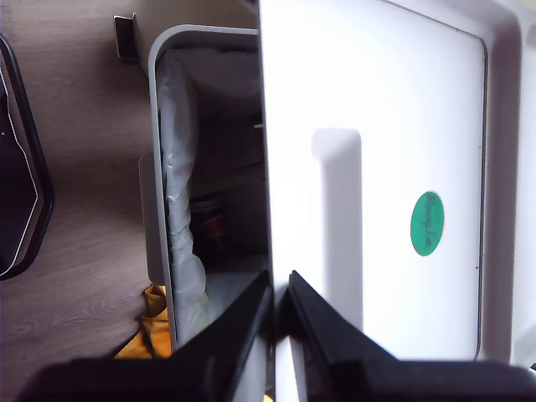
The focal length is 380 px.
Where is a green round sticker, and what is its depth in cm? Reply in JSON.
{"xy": [425, 224], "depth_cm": 21.1}
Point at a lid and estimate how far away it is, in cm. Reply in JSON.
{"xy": [377, 167], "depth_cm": 18.1}
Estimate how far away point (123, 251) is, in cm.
88.3
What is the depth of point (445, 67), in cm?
21.1
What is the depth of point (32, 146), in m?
0.754
